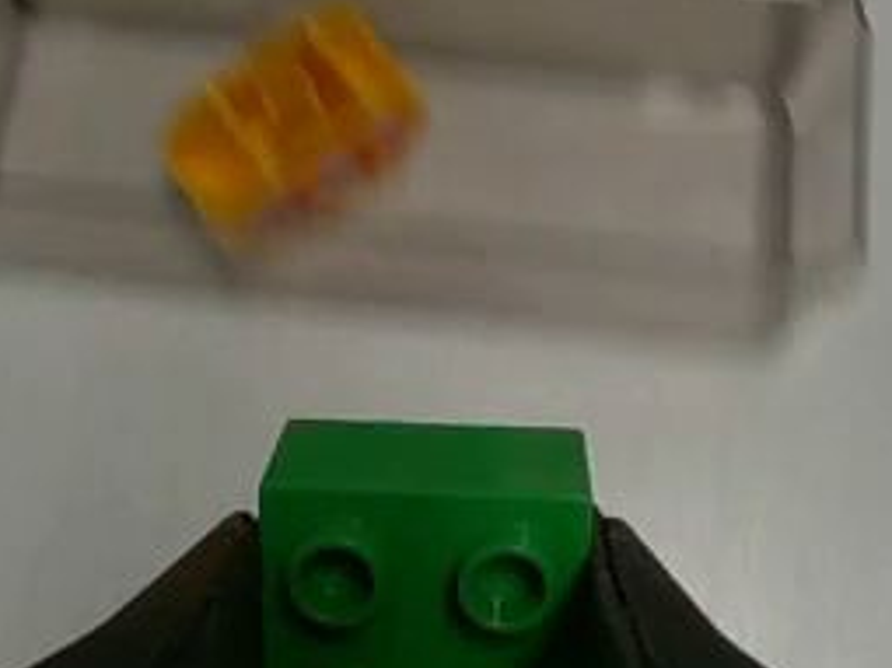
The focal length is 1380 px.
Q: Dragging both straight at the camera, does the green lego seen at 421,543 reach it after the orange lego seen at 313,113?
A: no
Q: If a depth cutoff kept only the closer of the green lego seen at 421,543 and the orange lego seen at 313,113, would the green lego seen at 421,543 be cut out?
A: no
